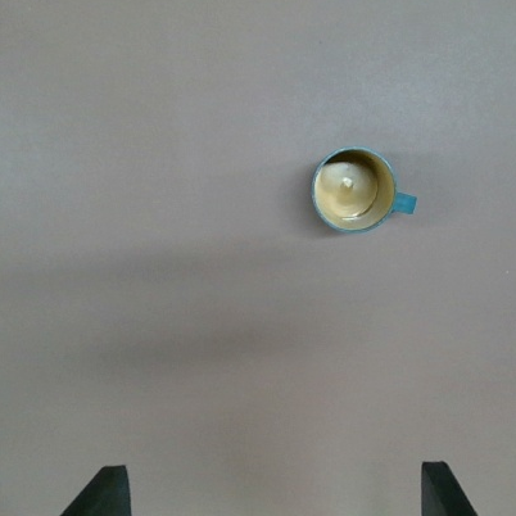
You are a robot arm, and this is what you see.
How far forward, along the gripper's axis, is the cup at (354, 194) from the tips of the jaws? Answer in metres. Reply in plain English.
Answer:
Along where the gripper points, the separation between its tips and the cup at (354, 194) is 0.416 metres.
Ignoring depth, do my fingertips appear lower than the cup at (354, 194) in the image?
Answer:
Yes.
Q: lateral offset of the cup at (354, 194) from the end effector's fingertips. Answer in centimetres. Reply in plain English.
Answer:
The lateral move that lines the hand up with the cup at (354, 194) is 6.7 centimetres to the right.
